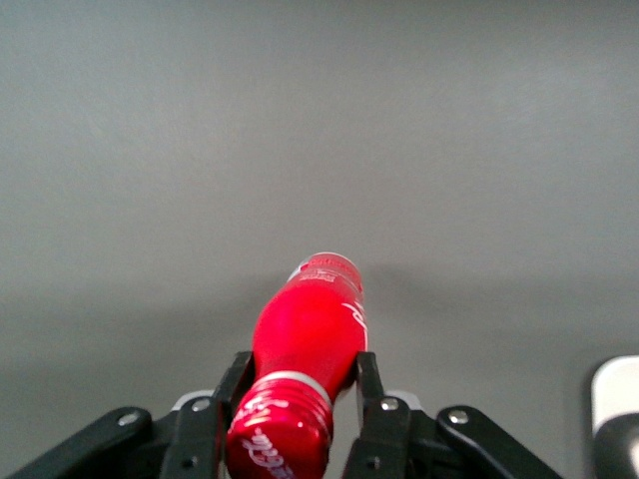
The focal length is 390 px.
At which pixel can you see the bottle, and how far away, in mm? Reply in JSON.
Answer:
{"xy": [311, 318], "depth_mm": 151}

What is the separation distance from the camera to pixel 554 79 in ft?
1.11

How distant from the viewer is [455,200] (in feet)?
1.14

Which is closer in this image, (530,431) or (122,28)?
(122,28)

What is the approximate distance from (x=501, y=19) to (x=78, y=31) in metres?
0.37

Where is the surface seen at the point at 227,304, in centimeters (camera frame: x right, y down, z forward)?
(-9.0, 6.0, 35.7)

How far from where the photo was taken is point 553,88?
0.34 metres

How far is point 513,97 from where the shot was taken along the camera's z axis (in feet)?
1.11

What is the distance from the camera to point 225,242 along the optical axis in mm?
351

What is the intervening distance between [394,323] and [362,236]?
0.09 m

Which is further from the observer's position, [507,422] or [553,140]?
[507,422]

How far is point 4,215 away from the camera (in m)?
0.35

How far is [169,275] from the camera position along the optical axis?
35.3cm

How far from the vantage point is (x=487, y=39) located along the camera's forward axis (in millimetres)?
334

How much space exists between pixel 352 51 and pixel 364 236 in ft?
0.53

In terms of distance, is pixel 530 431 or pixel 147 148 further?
pixel 530 431

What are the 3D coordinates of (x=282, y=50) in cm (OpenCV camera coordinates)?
(-3.7, -16.5, 33.4)

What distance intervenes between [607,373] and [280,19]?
1.467 feet
